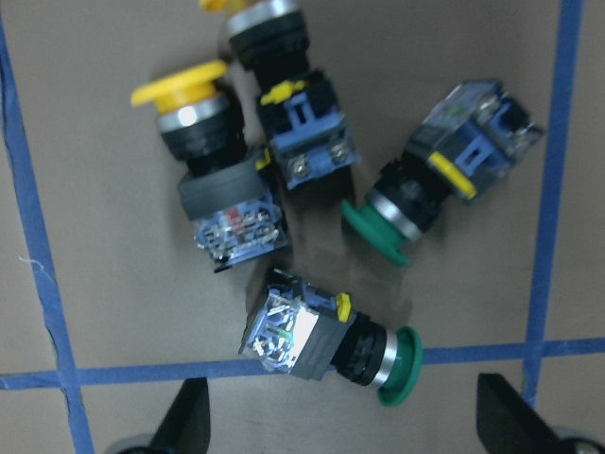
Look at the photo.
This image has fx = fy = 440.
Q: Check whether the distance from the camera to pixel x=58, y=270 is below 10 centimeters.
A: no
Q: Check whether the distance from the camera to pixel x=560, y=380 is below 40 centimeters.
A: yes
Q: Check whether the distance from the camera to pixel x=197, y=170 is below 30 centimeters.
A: yes
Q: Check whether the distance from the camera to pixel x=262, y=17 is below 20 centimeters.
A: yes
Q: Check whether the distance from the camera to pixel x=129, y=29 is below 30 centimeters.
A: yes
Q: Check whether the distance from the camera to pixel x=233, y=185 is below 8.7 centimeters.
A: no
